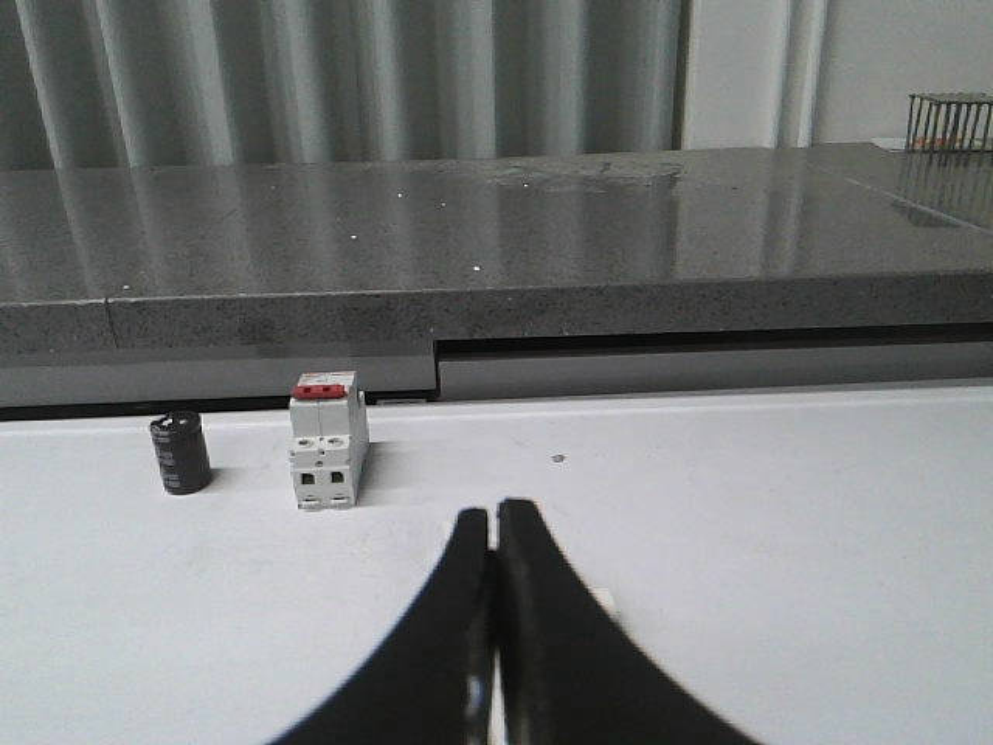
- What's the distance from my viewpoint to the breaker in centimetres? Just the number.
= 45.4
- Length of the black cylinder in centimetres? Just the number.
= 5.3
